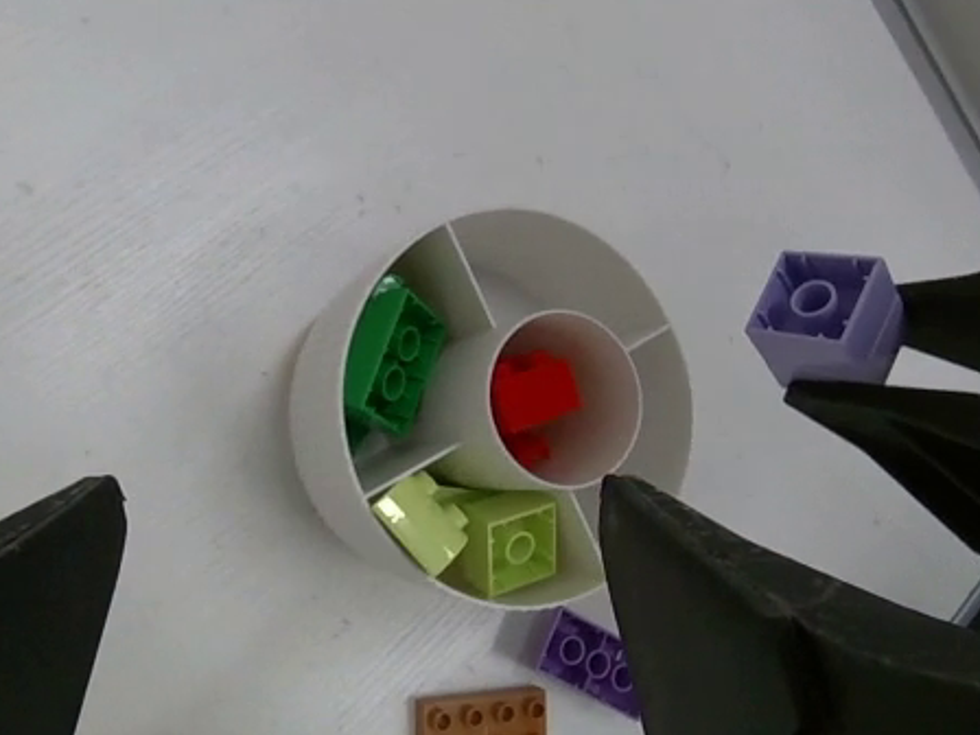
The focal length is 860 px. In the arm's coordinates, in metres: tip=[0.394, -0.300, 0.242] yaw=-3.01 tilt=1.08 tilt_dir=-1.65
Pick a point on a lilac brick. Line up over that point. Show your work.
Lilac brick: pixel (827, 318)
Going straight down, the gripper lands at: (182, 515)
Offset right in the image ≈ 0.168 m
Offset up in the image ≈ 0.057 m
Image right, in the arm's axes = (cos(yaw), sin(yaw)) = (cos(-3.01), sin(-3.01)) = (-0.991, -0.131)
Image up, in the arm's axes = (-sin(yaw), cos(yaw)) = (0.131, -0.991)
Move = offset right × image right + offset up × image up = 0.168 × (-0.991, -0.131) + 0.057 × (0.131, -0.991) = (-0.159, -0.078) m
Target = tip + move = (0.394, -0.300) + (-0.159, -0.078) = (0.235, -0.378) m
Distance to move = √((-0.159)² + (-0.078)²) = 0.177 m
Lined up already (within 0.02 m)? 0.177 ≥ 0.02, so no
